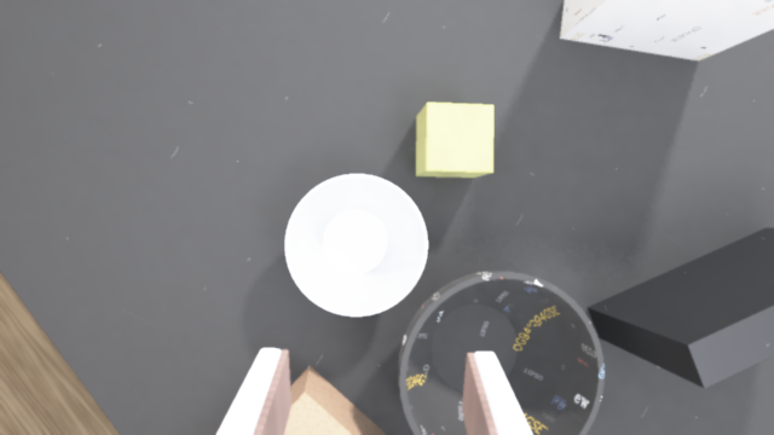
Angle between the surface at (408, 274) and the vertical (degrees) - 24°
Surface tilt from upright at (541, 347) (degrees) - 37°
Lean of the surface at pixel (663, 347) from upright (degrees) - 0°
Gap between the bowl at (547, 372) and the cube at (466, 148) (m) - 0.079 m
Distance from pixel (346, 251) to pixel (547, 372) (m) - 0.204 m
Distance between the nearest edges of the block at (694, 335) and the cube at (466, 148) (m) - 0.162 m
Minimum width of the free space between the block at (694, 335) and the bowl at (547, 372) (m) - 0.036 m
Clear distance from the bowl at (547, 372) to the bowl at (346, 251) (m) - 0.014 m
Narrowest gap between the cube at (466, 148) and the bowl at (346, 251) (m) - 0.024 m
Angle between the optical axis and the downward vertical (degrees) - 6°
